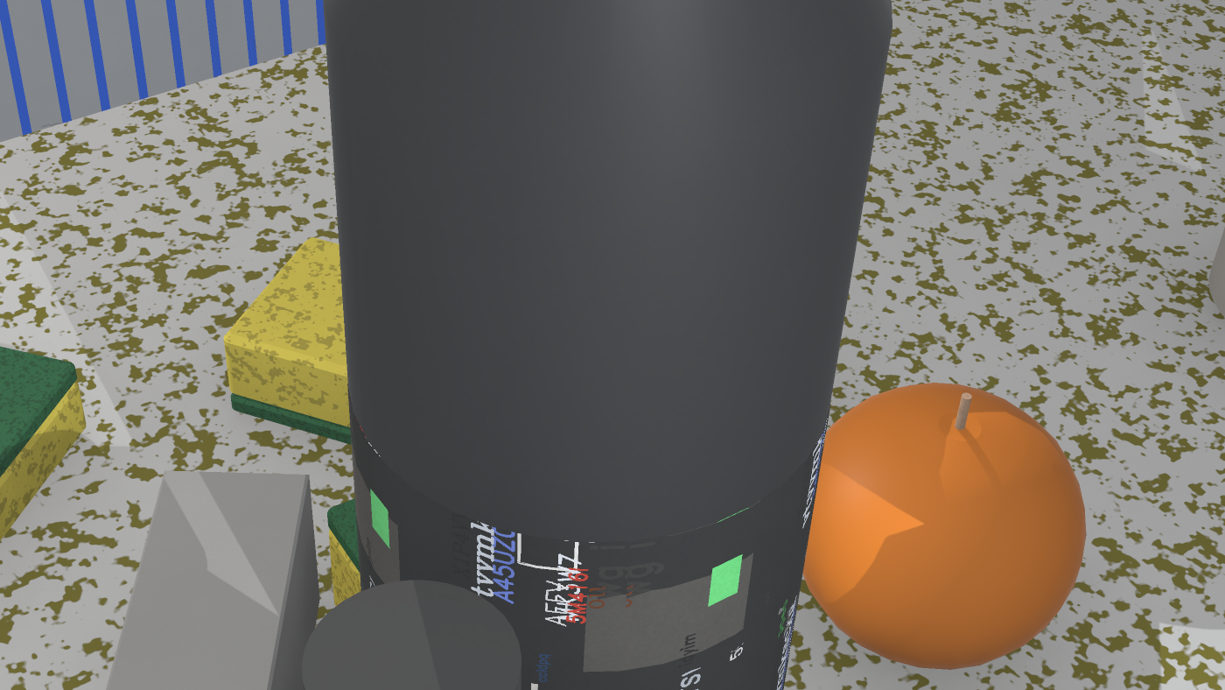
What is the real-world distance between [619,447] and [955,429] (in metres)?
0.19

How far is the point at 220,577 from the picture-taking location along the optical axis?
0.43m

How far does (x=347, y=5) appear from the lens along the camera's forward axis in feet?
0.86

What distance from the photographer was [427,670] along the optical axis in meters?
0.24

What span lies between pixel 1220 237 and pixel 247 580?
1.252 ft

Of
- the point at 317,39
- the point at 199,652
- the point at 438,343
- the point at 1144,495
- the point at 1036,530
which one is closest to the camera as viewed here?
the point at 438,343

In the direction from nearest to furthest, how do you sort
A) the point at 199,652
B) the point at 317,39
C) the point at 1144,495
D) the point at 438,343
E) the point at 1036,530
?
the point at 438,343
the point at 199,652
the point at 1036,530
the point at 1144,495
the point at 317,39

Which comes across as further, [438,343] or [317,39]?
[317,39]

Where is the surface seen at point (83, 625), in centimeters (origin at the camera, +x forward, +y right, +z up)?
(47.5, -14.1, -7.5)

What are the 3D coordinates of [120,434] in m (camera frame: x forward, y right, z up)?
(0.532, -0.147, -0.027)

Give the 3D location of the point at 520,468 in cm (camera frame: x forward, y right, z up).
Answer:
(28.4, -1.5, -2.0)

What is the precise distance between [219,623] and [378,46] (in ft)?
0.66

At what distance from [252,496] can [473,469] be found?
174 mm

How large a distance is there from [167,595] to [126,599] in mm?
68

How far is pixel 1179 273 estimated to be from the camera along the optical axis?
2.029ft

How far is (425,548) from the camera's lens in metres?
0.31

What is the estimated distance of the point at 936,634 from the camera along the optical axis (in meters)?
0.44

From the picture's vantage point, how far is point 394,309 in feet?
0.92

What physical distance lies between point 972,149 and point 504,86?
45.7 centimetres

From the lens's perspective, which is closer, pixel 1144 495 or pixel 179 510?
pixel 179 510

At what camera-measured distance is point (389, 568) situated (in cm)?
32.2

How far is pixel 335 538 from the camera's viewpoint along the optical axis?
463 millimetres

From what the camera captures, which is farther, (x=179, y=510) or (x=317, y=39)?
(x=317, y=39)
